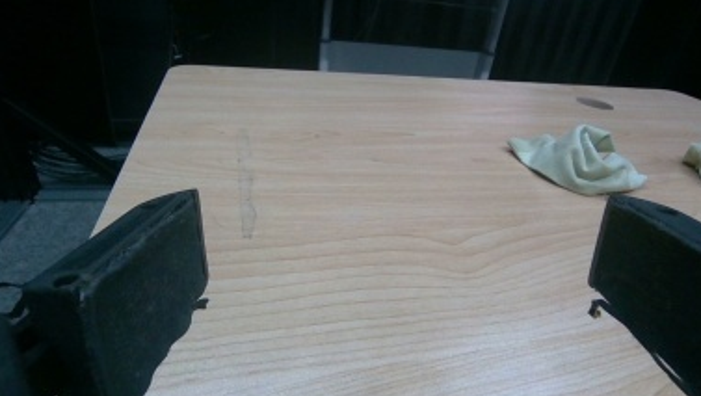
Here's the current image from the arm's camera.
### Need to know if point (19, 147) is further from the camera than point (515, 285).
Yes

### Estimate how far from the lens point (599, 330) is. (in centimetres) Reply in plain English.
As far as I can tell, point (599, 330) is 19.6 centimetres from the camera.

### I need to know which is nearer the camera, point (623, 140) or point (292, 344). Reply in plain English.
Point (623, 140) and point (292, 344) differ in depth, and the closer of them is point (292, 344).

